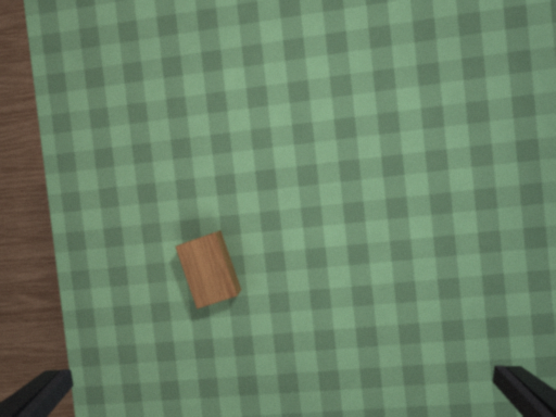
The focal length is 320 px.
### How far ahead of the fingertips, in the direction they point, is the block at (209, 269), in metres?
0.206

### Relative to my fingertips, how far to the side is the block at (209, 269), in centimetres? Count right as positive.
-6.5

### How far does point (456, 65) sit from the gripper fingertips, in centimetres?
31.8

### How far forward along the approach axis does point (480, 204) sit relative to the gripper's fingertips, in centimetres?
22.0

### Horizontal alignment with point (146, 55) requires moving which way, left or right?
left

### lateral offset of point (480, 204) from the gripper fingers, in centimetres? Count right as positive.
18.5

